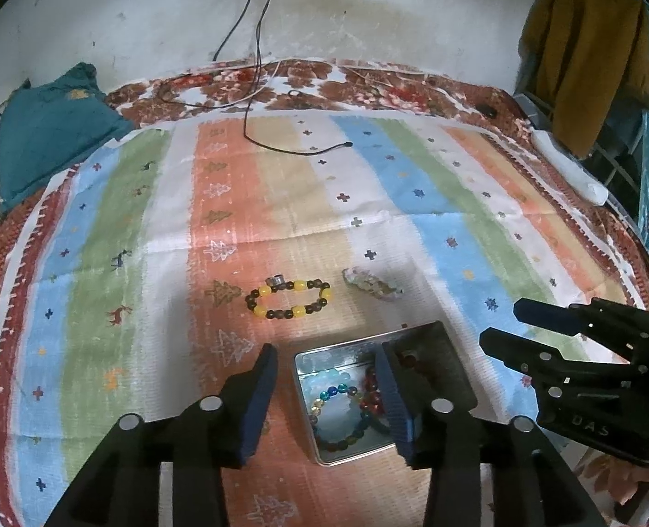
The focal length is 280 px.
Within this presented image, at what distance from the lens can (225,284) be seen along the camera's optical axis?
0.312 meters

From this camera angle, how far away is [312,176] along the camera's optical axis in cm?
46.3

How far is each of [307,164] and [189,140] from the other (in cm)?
26.4

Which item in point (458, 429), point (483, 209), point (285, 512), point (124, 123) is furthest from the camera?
point (124, 123)

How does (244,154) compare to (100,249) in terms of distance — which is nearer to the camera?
(100,249)

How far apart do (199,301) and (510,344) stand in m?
0.292

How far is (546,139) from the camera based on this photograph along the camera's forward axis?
784 millimetres

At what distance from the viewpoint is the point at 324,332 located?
29.3cm

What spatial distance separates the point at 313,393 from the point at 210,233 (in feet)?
0.802

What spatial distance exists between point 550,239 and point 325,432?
59.5cm

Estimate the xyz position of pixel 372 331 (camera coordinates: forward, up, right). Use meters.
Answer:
(0.302, -0.074, 0.052)

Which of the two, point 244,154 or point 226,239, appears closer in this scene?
point 226,239

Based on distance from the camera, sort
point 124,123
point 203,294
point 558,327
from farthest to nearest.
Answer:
1. point 124,123
2. point 203,294
3. point 558,327

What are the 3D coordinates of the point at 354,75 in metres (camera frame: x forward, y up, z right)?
(0.799, 0.634, 0.100)

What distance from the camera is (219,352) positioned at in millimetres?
256

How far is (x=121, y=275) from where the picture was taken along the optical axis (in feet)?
0.974

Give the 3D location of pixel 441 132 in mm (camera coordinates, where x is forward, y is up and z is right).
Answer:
(702, 379, 330)

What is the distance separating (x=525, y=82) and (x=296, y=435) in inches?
62.93

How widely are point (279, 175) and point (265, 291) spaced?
23.2cm

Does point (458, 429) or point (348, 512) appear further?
point (348, 512)

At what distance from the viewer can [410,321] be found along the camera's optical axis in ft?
1.031

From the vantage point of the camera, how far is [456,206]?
47.0 cm

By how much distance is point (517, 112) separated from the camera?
34.67 inches
